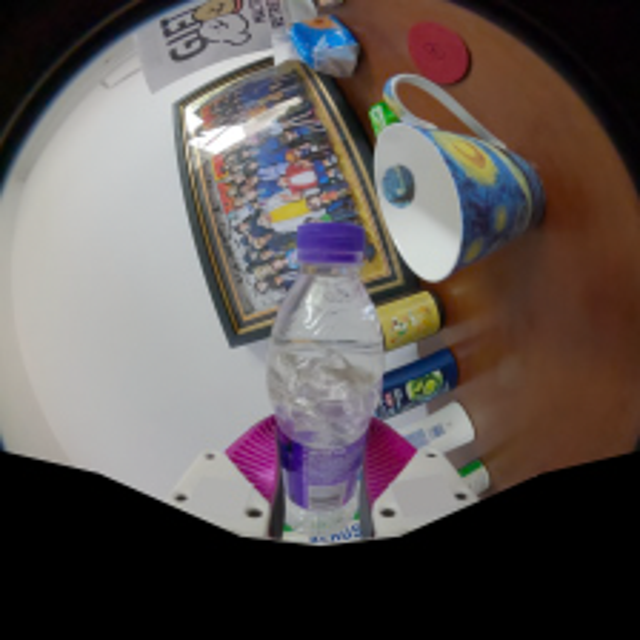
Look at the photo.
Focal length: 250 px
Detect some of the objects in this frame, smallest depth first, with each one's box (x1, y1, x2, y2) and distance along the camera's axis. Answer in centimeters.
1. blue ceramic mug: [374, 74, 546, 283], 12.9 cm
2. green packet: [369, 103, 400, 134], 22.7 cm
3. white cylindrical container: [457, 460, 491, 494], 26.0 cm
4. white cylindrical container: [397, 403, 474, 454], 31.7 cm
5. yellow cylindrical container: [377, 291, 443, 351], 32.2 cm
6. dark blue cylindrical container: [377, 349, 460, 420], 33.0 cm
7. framed group photo: [174, 57, 417, 346], 36.0 cm

